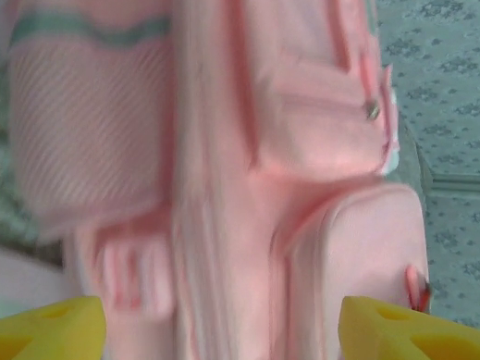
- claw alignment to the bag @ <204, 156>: 0.007 metres to the left; 0.017 metres up.
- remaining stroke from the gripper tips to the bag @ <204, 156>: 0.068 metres.
